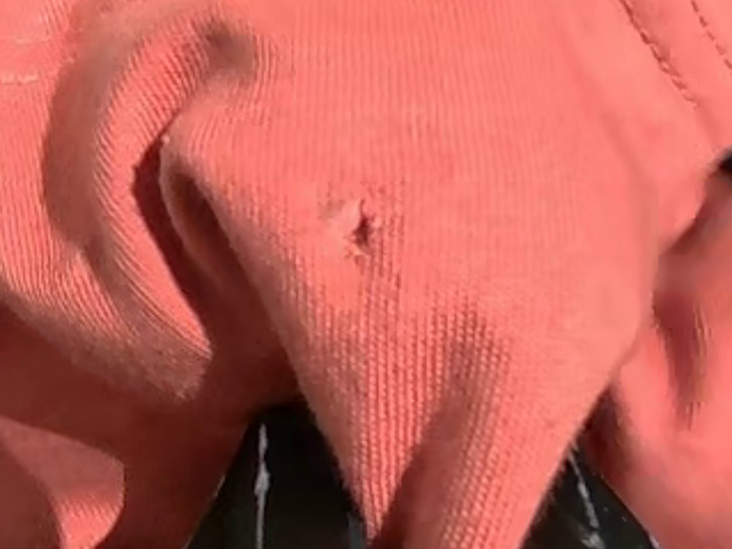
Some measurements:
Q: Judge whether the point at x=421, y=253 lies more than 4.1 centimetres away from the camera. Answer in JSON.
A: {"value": true}
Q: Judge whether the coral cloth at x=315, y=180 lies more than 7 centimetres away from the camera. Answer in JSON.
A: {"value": true}
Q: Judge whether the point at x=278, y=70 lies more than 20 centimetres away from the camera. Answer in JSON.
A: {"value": false}
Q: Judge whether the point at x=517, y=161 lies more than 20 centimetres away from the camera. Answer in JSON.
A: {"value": false}
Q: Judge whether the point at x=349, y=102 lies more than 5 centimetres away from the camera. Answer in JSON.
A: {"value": true}
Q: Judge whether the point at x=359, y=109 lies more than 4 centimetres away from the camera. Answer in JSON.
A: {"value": true}
